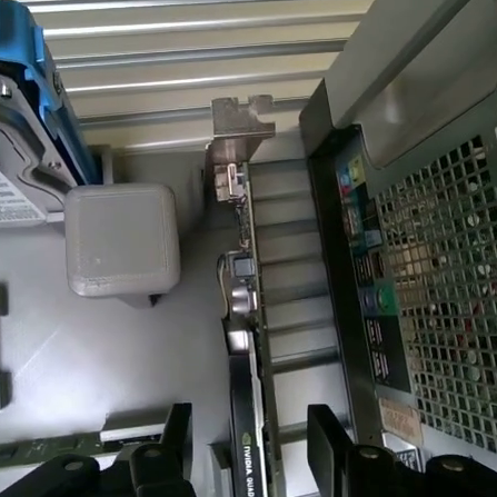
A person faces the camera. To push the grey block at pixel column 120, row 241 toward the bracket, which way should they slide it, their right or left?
left
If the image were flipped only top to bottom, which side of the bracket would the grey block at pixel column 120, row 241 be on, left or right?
left
